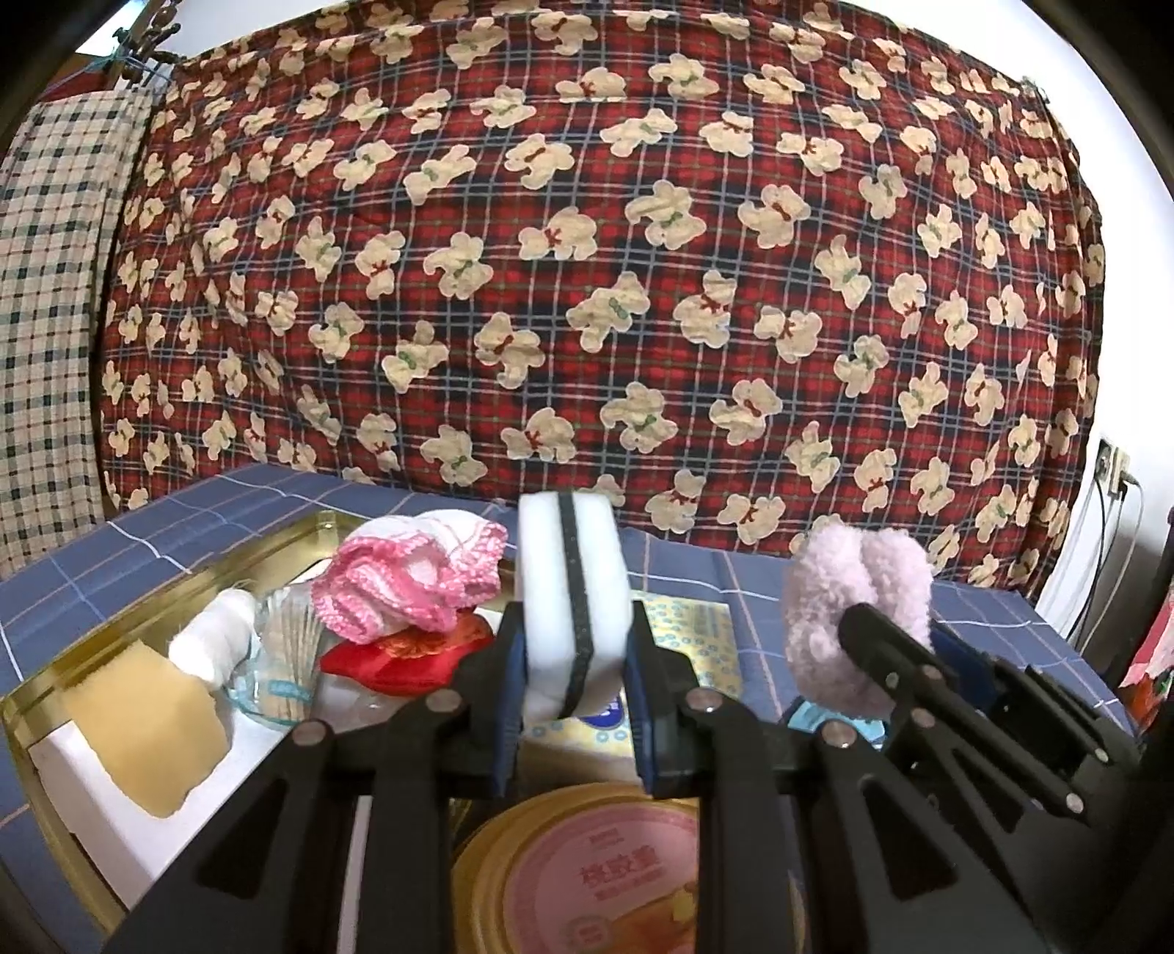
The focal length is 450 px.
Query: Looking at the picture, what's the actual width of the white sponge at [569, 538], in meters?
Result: Approximately 0.027 m
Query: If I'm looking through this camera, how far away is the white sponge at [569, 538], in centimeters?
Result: Approximately 12.1 cm
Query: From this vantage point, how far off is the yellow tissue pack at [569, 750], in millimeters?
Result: Approximately 146 mm
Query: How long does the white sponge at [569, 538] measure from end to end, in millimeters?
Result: Approximately 63 mm
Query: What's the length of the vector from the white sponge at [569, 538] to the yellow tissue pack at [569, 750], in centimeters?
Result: Approximately 8.5 cm
